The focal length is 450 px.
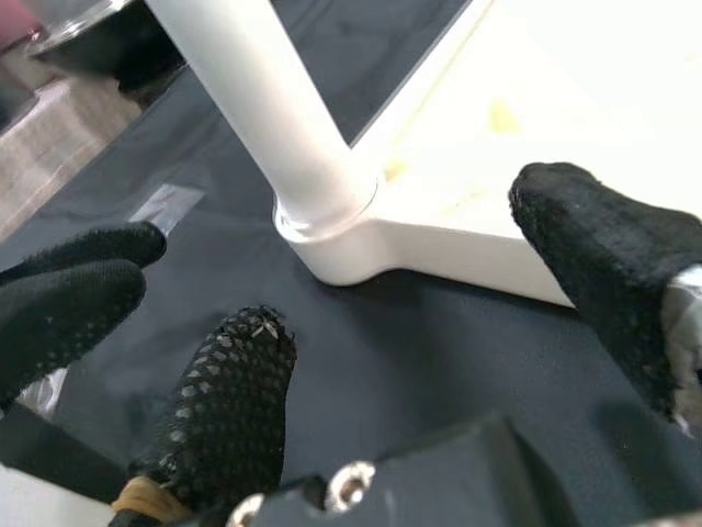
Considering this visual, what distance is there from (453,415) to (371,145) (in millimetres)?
126

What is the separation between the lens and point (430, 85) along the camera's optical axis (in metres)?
0.242

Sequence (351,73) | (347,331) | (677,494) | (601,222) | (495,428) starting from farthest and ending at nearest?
1. (351,73)
2. (347,331)
3. (677,494)
4. (601,222)
5. (495,428)

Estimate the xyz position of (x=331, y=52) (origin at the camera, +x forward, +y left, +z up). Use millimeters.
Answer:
(375, 16, 175)

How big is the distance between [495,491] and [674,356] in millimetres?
31

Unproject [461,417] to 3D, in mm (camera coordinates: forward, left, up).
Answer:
(151, -37, -54)

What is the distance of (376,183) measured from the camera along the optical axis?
20.1 cm

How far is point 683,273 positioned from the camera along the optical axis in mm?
53

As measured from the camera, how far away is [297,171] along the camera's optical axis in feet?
0.613

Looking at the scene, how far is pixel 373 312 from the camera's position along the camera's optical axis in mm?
191

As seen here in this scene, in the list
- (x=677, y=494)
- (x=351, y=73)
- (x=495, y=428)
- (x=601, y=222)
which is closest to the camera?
(x=495, y=428)

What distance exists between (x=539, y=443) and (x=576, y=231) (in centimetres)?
9.8

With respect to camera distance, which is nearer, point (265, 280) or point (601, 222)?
point (601, 222)

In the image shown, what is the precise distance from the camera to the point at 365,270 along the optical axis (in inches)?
8.23

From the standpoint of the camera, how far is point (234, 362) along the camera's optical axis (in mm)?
85

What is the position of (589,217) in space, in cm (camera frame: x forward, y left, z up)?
(7.0, -3.8, 0.6)

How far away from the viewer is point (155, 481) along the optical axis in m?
0.065

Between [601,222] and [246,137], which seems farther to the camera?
[246,137]

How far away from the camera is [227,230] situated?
293 millimetres

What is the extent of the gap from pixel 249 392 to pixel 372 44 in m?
0.375

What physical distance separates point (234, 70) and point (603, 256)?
0.448 ft

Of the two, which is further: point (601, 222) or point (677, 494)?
point (677, 494)

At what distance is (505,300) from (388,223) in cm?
5.8
